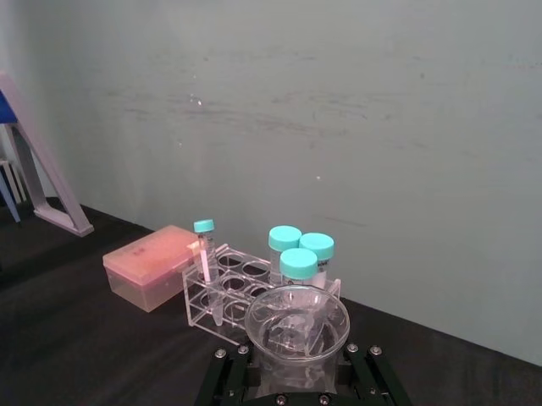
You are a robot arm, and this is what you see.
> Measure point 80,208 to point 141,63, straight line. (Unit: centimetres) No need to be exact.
About 47 centimetres.
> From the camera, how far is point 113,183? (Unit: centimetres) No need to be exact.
About 113 centimetres from the camera.
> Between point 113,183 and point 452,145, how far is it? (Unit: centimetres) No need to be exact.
Around 102 centimetres.
